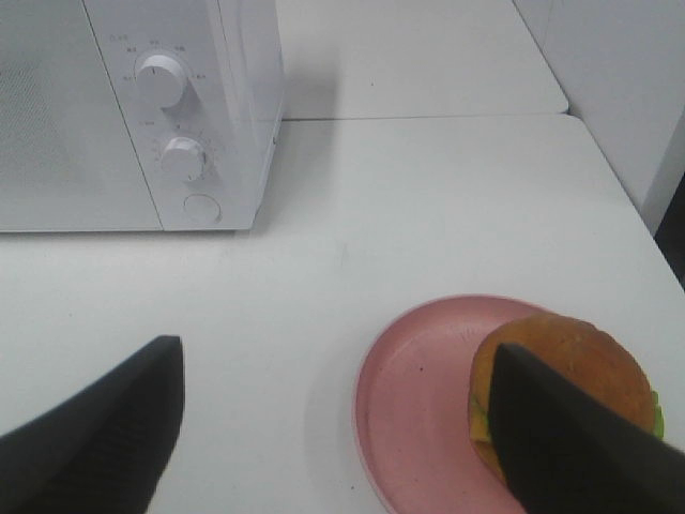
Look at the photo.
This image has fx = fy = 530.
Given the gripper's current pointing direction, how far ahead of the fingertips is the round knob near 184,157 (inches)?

Around 14.7in.

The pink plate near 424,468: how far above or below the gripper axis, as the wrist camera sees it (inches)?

8.0in down.

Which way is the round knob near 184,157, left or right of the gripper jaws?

Left.

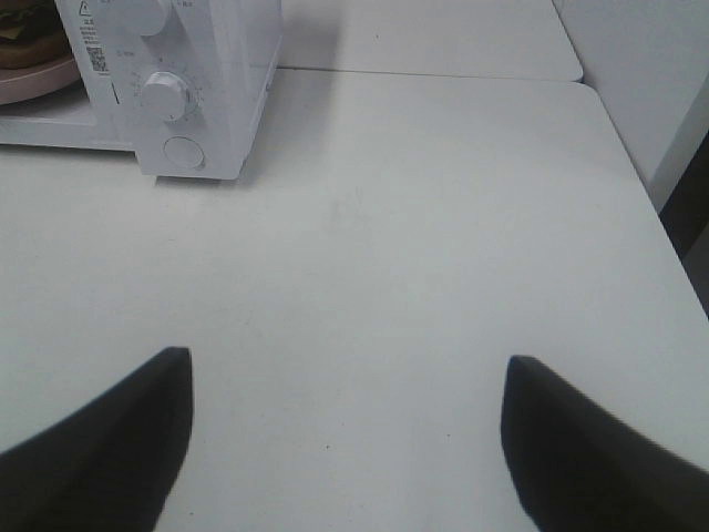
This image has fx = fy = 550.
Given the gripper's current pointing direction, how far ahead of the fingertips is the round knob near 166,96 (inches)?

Around 14.6in.

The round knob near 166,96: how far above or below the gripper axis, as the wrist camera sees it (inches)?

1.2in up.

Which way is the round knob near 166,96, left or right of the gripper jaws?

Left.

